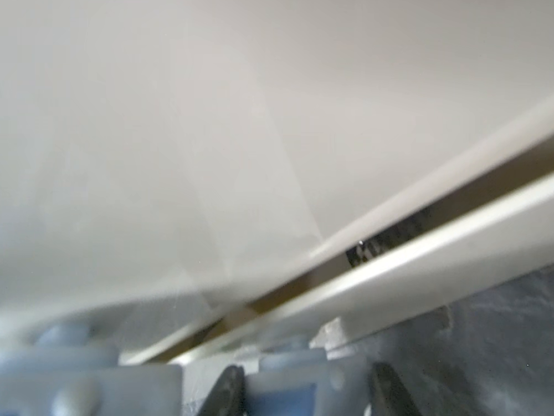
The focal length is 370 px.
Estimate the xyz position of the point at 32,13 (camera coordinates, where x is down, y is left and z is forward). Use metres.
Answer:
(-0.015, 0.020, 0.031)

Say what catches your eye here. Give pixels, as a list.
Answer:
- cream bottom drawer [534,201]

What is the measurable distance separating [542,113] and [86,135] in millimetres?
48

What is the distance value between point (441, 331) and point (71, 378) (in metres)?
0.09

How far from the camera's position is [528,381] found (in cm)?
8.8

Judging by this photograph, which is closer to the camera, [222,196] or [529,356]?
[222,196]

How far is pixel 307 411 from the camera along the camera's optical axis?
86 millimetres

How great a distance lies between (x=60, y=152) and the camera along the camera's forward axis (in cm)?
3.6

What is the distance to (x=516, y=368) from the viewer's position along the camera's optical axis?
3.54 inches

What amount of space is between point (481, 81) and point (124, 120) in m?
0.04

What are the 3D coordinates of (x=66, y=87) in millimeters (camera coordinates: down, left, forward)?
(-10, 18, 32)

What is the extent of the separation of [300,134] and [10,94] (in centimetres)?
2.6

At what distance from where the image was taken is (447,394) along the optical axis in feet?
0.33

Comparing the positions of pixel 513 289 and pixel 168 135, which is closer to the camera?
pixel 168 135

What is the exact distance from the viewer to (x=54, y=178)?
0.04 m

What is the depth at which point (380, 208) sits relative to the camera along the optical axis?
51 millimetres

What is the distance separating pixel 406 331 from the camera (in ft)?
0.36

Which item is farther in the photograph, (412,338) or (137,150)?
(412,338)
